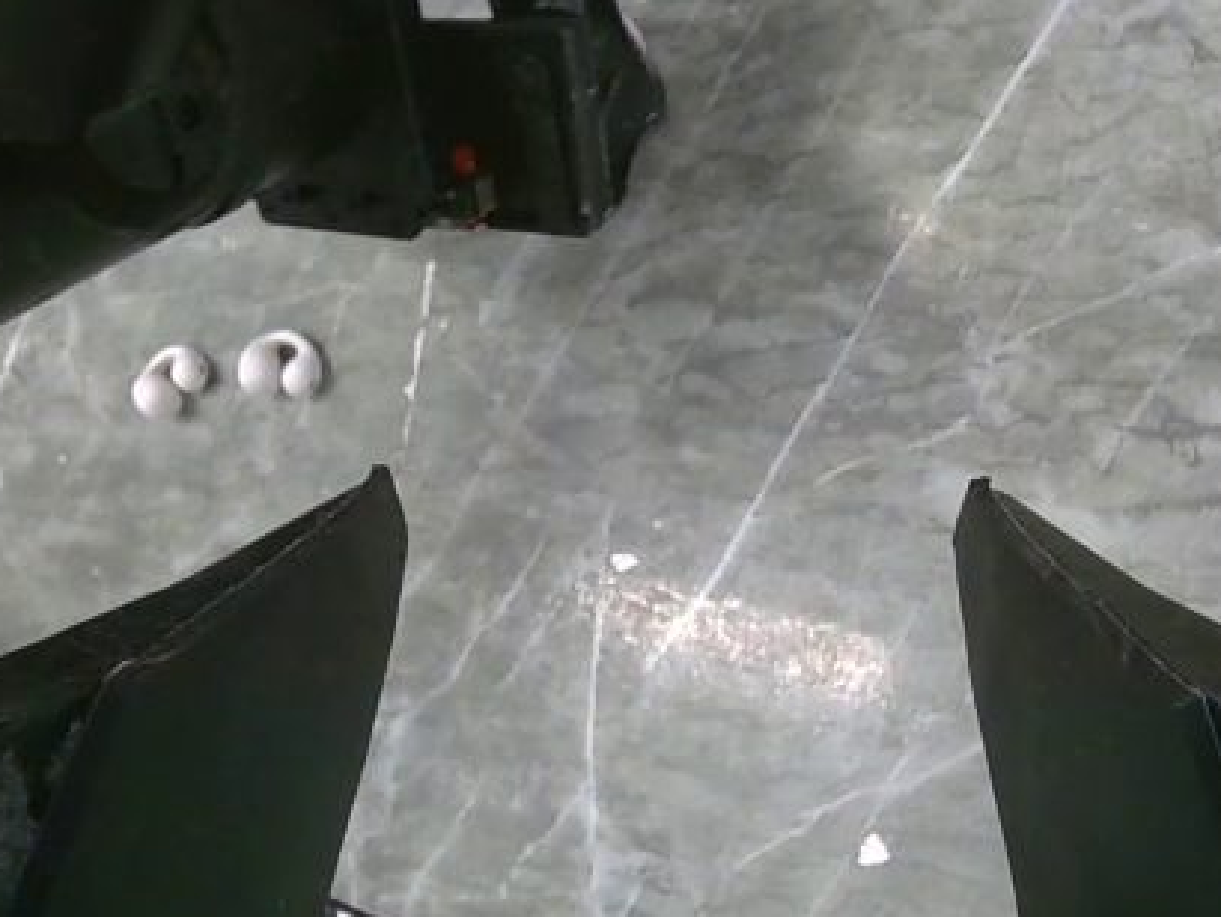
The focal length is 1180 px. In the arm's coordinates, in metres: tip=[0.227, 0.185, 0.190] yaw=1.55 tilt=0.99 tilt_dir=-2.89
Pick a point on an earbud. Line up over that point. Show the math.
Earbud: pixel (281, 361)
Spot straight below the gripper: (961, 473)
Gap right in the image ≈ -0.225 m
Gap up in the image ≈ 0.035 m
Image right, in the arm's axes = (cos(yaw), sin(yaw)) = (cos(1.55), sin(1.55)) = (0.021, 1.000)
Image up, in the arm's axes = (-sin(yaw), cos(yaw)) = (-1.000, 0.021)
Move = gap right × image right + gap up × image up = -0.225 × (0.021, 1.000) + 0.035 × (-1.000, 0.021) = (-0.040, -0.224) m
Goal = tip + move = (0.227, 0.185) + (-0.040, -0.224) = (0.187, -0.039) m
Distance to move = √((-0.040)² + (-0.224)²) = 0.228 m
Lined up already (within 0.02 m)? 0.228 ≥ 0.02, so no
